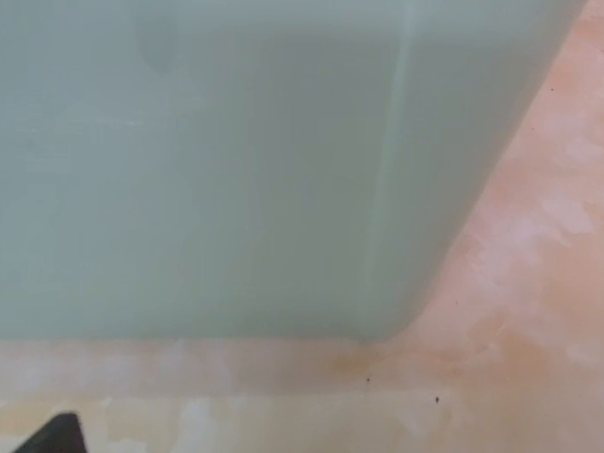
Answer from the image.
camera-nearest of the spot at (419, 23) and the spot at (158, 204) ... spot at (419, 23)
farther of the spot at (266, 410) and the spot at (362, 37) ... spot at (266, 410)
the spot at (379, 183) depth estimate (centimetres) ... 12.0
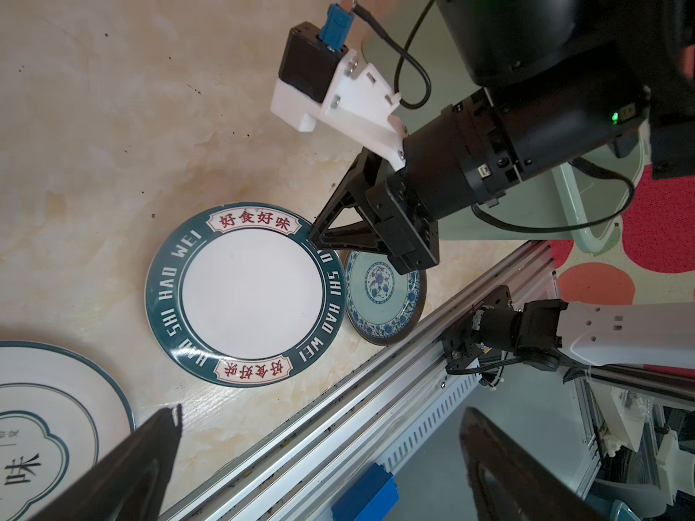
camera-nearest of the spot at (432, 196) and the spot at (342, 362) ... spot at (432, 196)
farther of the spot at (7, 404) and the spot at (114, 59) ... spot at (114, 59)
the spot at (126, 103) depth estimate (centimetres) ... 24.4
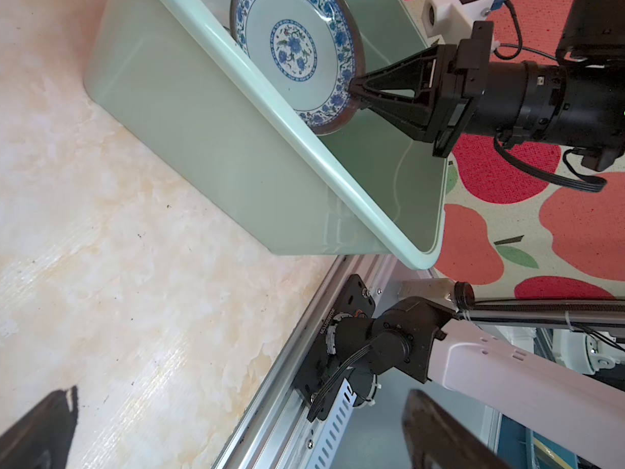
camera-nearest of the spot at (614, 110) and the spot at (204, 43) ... spot at (204, 43)
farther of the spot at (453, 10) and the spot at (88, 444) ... spot at (453, 10)
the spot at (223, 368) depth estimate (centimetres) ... 37.4
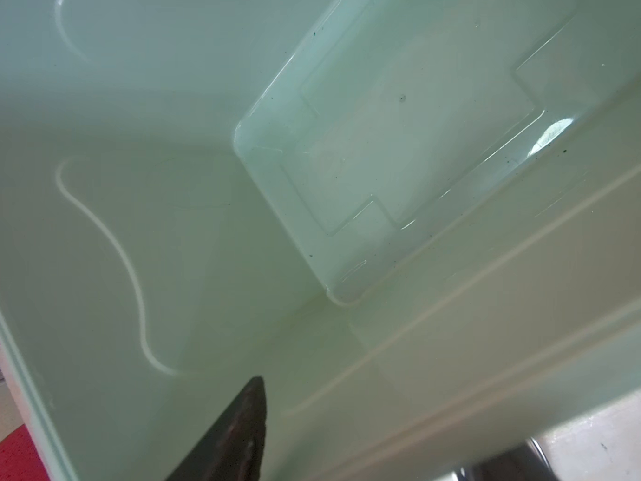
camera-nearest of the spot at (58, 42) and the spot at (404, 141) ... spot at (58, 42)
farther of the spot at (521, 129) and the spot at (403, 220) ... spot at (403, 220)
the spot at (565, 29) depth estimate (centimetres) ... 18.6
